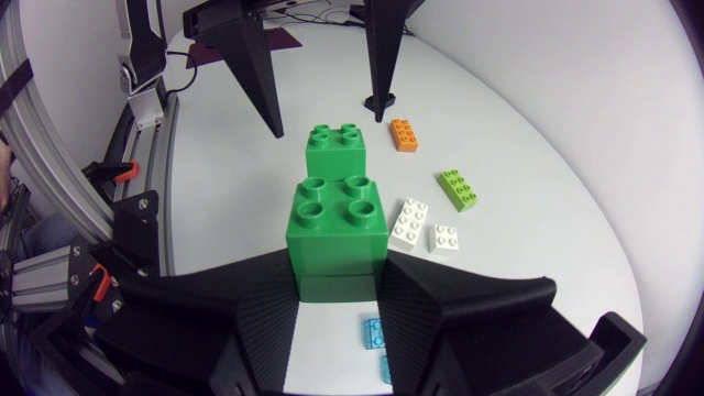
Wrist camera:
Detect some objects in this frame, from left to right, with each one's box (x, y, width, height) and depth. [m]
- black plastic part: [95, 250, 203, 145]; 0.035 m
- black plastic part: [183, 0, 101, 138]; 0.105 m
- light blue toy brick: [363, 318, 22, 32]; 0.208 m
- black plastic part: [364, 0, 61, 122]; 0.107 m
- white toy brick: [389, 198, 39, 54]; 0.279 m
- orange toy brick: [391, 119, 27, 33]; 0.400 m
- white toy brick: [429, 226, 30, 29]; 0.278 m
- lime green toy brick: [438, 169, 39, 43]; 0.330 m

